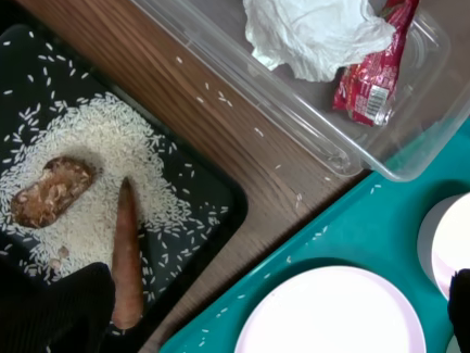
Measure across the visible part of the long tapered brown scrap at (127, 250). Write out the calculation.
Real size ≈ 12.5 cm
Edges: (127, 178), (127, 329)
Size in pixels = 329 - 178 = 151 px
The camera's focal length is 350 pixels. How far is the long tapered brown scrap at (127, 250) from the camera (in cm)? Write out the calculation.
Depth = focal length × real size / size in pixels = 350 × 12.5 / 151 = 29.0 cm
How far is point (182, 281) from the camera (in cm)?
31.7
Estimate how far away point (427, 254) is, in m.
0.329
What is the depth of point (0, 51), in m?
0.294
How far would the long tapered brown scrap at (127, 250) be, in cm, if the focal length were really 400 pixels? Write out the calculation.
Depth = focal length × real size / size in pixels = 400 × 12.5 / 151 = 33.1 cm
